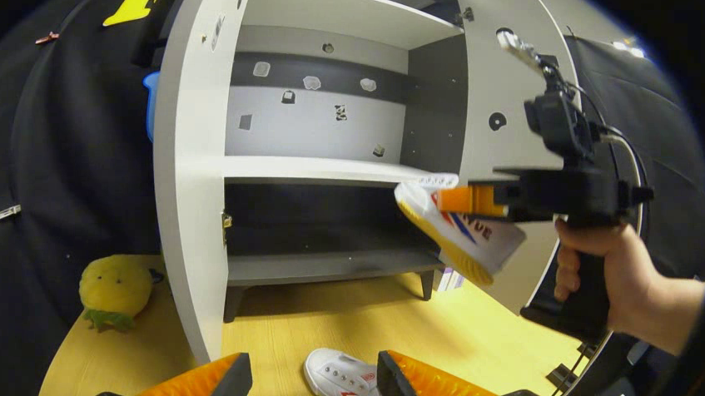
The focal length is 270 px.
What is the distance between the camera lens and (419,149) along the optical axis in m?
0.69

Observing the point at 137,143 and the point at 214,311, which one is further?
the point at 137,143

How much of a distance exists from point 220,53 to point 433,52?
0.61m

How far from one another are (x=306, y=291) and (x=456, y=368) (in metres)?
0.39

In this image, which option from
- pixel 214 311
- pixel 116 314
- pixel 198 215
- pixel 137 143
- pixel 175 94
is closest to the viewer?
pixel 175 94

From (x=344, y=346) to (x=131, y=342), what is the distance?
0.41 meters

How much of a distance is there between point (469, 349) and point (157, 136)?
61.2 centimetres

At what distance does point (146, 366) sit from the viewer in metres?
0.25

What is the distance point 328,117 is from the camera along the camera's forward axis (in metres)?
0.68

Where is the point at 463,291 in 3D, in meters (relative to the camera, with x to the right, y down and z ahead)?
(0.323, 0.284, 0.665)

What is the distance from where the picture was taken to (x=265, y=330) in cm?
42.3

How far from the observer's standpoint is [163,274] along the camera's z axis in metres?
0.53

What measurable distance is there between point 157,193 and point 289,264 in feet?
1.21

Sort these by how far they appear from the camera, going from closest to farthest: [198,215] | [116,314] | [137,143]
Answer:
[198,215] → [116,314] → [137,143]

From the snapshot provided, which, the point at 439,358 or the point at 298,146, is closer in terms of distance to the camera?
the point at 439,358

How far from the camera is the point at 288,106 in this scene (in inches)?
24.85

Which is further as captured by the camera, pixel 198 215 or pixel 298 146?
pixel 298 146

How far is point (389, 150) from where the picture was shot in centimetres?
77.6

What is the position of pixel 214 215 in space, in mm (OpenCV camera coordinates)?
(-160, 19, 280)

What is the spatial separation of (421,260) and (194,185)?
19.63 inches

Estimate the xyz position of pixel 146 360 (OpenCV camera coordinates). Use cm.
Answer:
(-33.6, 29.7, 25.9)

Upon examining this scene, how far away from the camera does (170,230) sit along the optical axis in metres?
0.14

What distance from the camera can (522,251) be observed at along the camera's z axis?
1.259 feet
